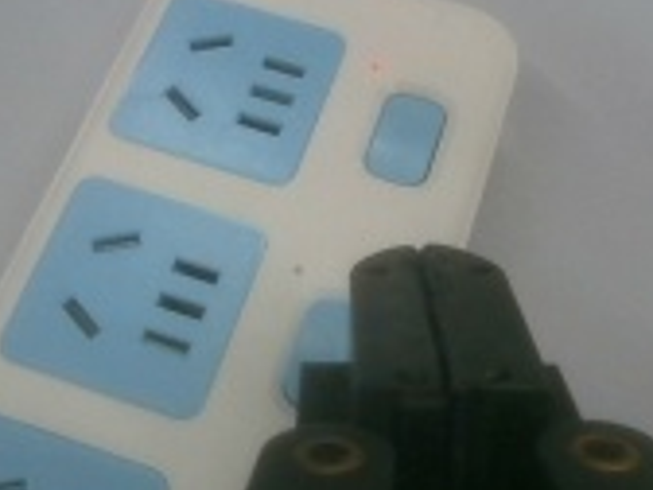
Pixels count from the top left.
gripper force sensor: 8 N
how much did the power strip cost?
i can't tell its price from the photo.
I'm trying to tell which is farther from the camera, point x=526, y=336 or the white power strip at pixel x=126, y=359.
The white power strip at pixel x=126, y=359.
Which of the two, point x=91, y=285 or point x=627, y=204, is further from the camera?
Point x=627, y=204.
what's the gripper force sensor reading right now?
the gripper force sensor reads 8 N.
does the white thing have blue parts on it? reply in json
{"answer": "yes"}
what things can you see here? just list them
a power strip, a black gripper, a plain grey surface
